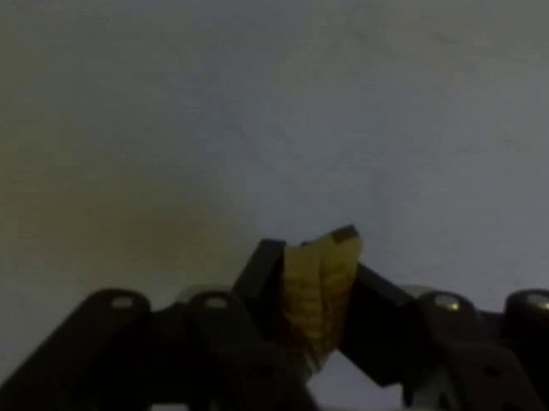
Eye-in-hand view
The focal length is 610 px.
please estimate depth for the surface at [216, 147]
0.173 metres.
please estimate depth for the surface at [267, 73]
0.172 metres.
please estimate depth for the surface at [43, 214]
0.170 metres.
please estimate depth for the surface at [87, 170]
0.170 metres.
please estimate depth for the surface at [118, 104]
0.168 metres.
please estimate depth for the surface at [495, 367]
0.103 metres.
